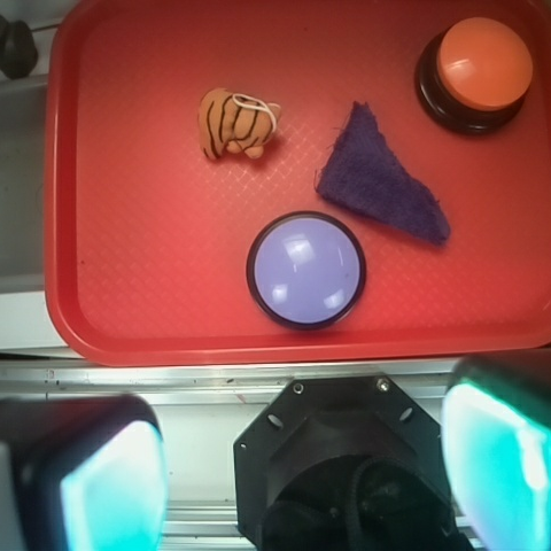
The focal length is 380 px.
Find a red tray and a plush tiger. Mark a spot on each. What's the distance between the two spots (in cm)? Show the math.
Red tray: at (99, 311), depth: about 29.3 cm
Plush tiger: at (238, 121), depth: about 27.2 cm
Offset across the image: about 18.1 cm
Depth offset = 29.3 - 27.2 = 2.1 cm
Straight-line distance = sqrt(offset across the image^2 + depth offset^2) = sqrt(18.1^2 + 2.1^2) = 18.2 cm
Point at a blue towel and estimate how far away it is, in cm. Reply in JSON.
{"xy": [381, 179], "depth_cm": 28.4}
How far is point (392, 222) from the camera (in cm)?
28.6
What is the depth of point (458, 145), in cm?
29.4
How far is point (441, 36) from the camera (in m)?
0.269
